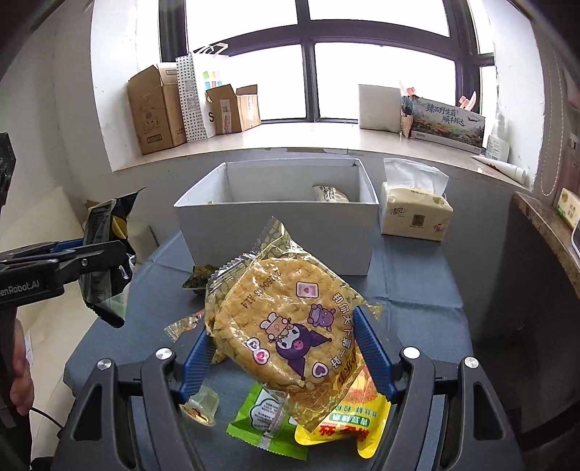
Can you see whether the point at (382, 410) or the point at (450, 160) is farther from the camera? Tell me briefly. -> The point at (450, 160) is more distant.
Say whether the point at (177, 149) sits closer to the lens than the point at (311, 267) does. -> no
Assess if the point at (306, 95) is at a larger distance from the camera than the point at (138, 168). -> yes
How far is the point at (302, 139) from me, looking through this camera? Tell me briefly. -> Maybe 0.546 m.
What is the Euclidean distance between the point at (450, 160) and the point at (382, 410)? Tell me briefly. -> That's roughly 0.547 m.
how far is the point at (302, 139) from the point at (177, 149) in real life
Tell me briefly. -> Roughly 0.474 m in a straight line.
